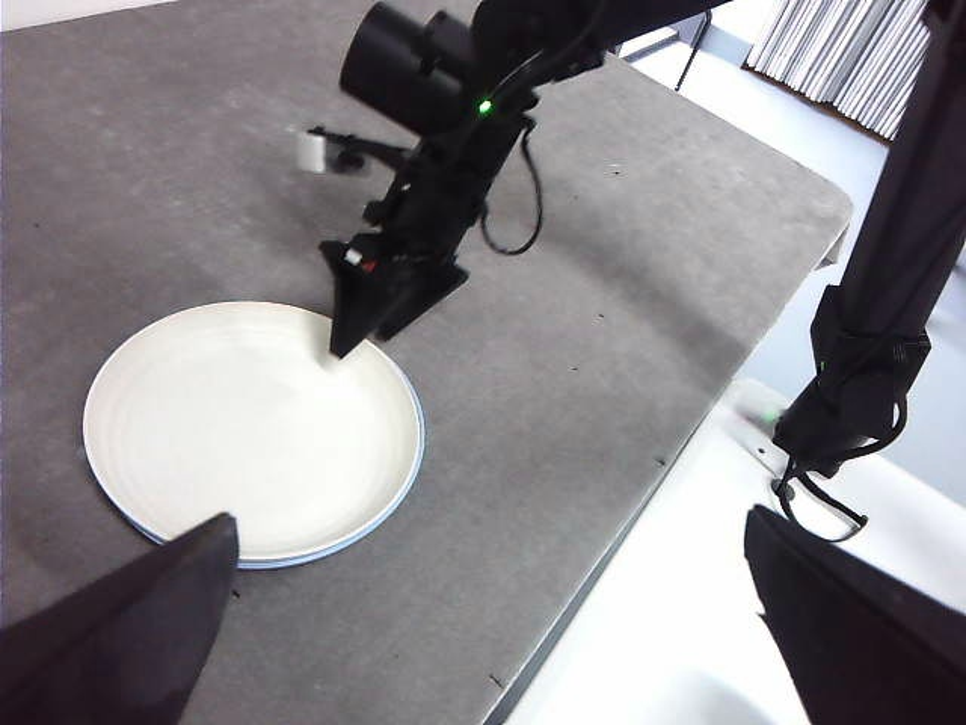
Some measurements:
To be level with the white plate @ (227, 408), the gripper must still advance 13.1 inches.
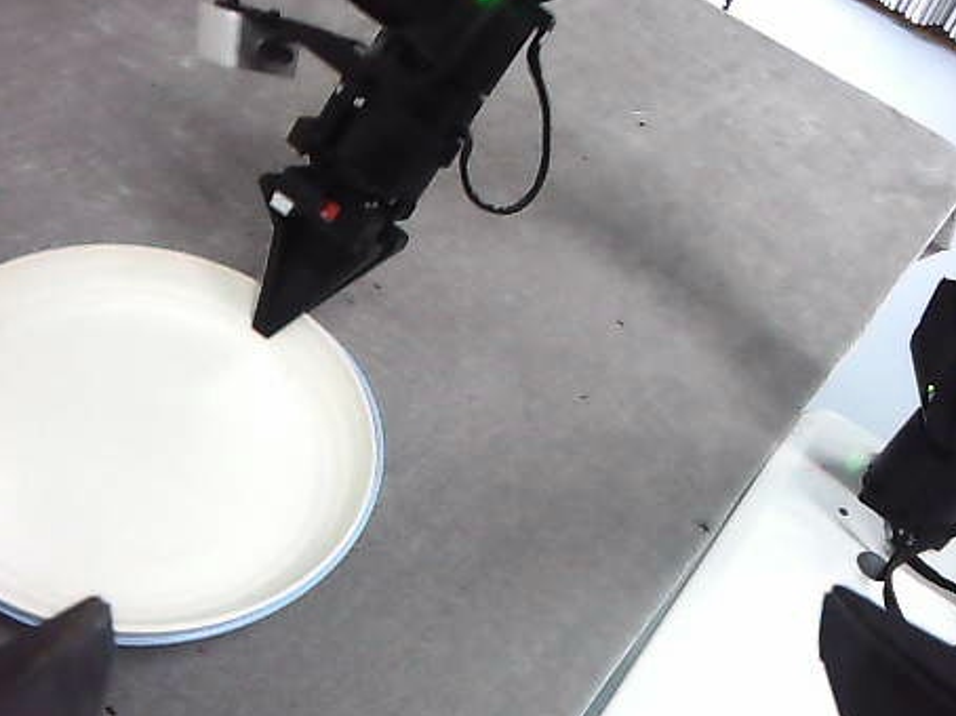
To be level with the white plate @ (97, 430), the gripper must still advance 12.8 inches.
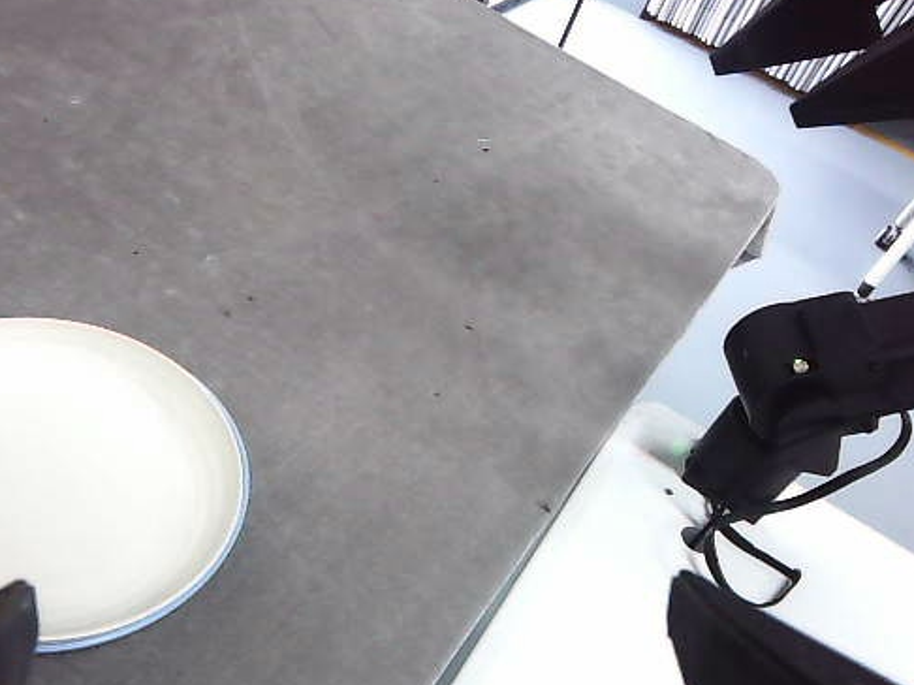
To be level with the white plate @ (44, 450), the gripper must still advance 13.2 inches.
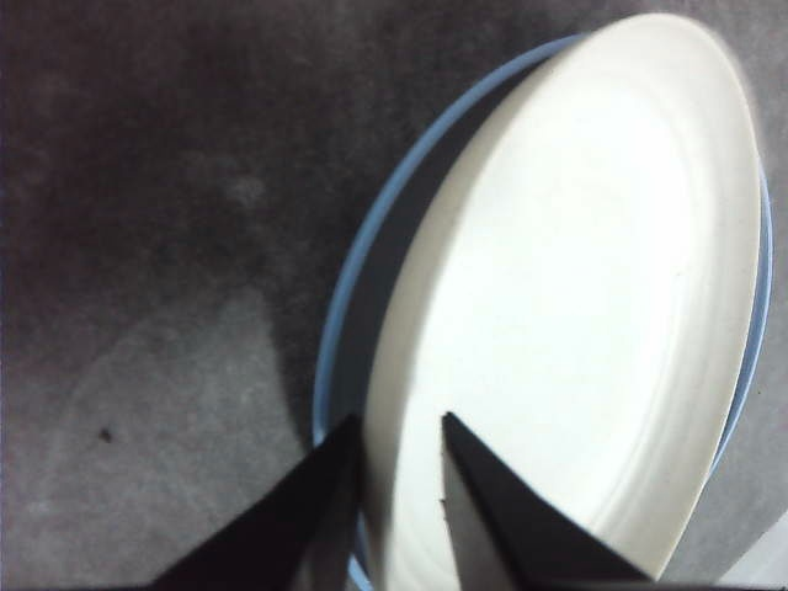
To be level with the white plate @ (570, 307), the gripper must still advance 2.9 inches.
